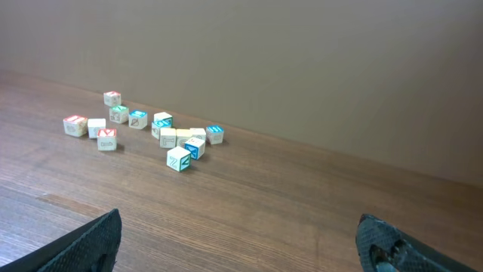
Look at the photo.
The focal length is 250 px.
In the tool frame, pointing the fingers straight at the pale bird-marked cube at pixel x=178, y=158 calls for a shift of 10.6 centimetres to the left and 13.9 centimetres down.
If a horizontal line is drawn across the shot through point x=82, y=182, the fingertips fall below it.
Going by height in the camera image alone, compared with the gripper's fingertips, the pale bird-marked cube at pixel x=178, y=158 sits higher.
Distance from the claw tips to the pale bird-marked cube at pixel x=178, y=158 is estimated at 34.2 centimetres.
